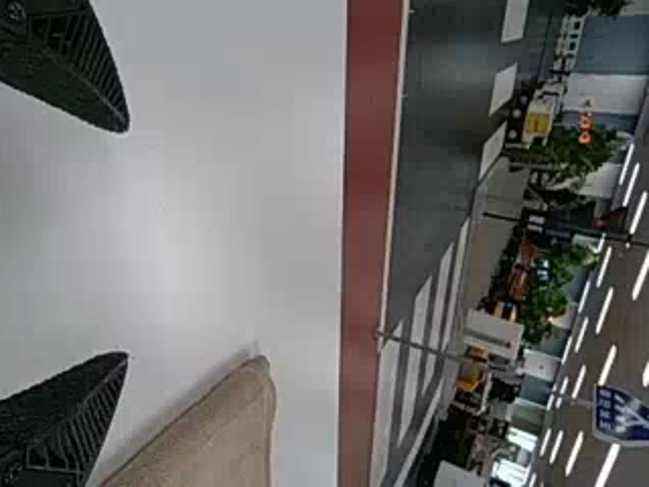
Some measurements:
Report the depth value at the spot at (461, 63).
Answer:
Approximately 4.24 m.
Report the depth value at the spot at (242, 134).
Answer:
Approximately 0.33 m.
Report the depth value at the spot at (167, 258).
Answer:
Approximately 0.30 m.
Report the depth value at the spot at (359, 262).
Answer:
Approximately 3.09 m.
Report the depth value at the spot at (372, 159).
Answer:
Approximately 2.82 m.
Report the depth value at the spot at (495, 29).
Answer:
Approximately 5.29 m.
